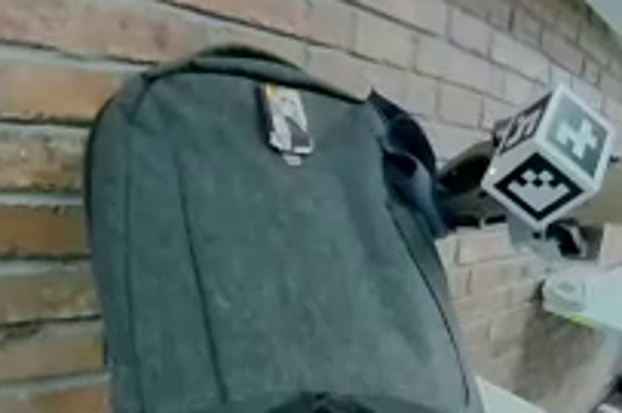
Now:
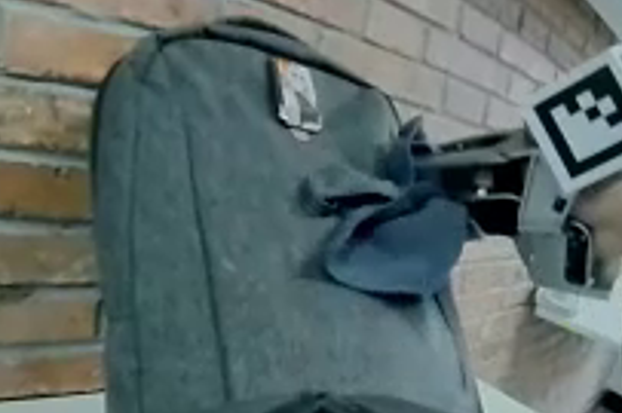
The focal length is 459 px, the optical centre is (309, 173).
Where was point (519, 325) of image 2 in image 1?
[528, 321]
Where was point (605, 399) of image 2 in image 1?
[620, 384]
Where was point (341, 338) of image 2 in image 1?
[338, 367]
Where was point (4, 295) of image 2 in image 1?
[12, 333]
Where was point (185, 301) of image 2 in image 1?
[184, 342]
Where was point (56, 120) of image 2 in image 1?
[51, 161]
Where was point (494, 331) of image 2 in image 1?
[503, 329]
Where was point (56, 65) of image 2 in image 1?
[47, 107]
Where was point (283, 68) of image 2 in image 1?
[272, 94]
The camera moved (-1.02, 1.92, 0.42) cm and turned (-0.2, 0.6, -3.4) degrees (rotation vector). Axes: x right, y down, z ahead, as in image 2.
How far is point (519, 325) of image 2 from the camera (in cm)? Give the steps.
In image 1: (528, 321)
Lens distortion: too large to triangulate
Depth ≈ 100.1 cm
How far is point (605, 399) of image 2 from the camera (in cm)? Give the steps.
In image 1: (620, 384)
Lens distortion: too large to triangulate
Depth ≈ 192.0 cm
